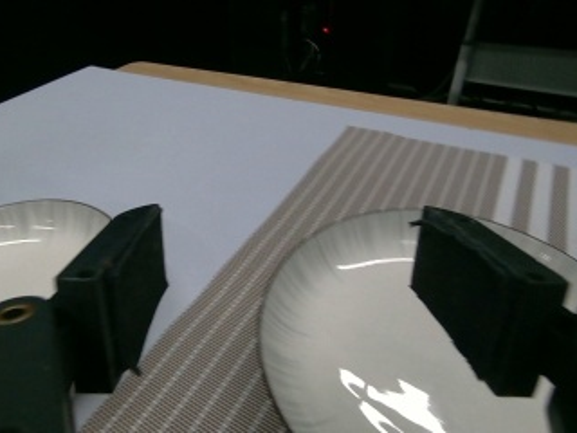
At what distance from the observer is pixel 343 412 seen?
19.0cm

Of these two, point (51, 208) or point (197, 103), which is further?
point (197, 103)

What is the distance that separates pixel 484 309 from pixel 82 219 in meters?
0.252

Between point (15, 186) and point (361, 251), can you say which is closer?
point (361, 251)

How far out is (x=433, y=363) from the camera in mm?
209

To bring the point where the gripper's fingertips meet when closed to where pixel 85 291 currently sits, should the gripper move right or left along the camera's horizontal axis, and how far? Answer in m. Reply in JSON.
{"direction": "left", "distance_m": 0.031}

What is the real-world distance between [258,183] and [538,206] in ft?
0.709

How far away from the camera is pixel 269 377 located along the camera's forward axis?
0.176 m

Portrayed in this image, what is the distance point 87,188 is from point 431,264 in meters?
0.340

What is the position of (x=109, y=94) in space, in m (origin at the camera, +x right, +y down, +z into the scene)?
(-0.253, -0.172, 0.531)

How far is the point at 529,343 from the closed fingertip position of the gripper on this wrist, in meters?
0.061

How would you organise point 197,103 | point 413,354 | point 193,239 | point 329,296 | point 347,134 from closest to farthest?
1. point 413,354
2. point 329,296
3. point 193,239
4. point 347,134
5. point 197,103

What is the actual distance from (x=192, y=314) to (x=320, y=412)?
0.097 metres

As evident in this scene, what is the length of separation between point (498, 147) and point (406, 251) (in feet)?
0.581

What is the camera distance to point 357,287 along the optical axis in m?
0.248

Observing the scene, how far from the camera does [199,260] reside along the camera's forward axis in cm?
27.5

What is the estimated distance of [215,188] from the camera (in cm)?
34.4

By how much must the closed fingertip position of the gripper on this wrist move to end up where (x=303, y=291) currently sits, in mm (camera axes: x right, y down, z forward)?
(10, 38, 121)

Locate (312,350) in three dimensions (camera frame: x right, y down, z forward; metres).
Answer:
(0.013, 0.072, 0.213)

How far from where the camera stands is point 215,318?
9.28 inches

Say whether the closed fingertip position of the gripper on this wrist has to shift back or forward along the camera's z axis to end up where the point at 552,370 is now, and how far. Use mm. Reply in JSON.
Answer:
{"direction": "back", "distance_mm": 40}

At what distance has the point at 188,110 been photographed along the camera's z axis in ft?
1.560

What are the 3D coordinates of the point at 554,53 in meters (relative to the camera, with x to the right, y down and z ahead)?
(0.895, -0.552, 1.397)

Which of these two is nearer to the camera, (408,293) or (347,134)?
(408,293)

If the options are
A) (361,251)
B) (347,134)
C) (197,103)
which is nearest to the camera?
(361,251)

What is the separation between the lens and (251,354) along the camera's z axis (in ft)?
0.710
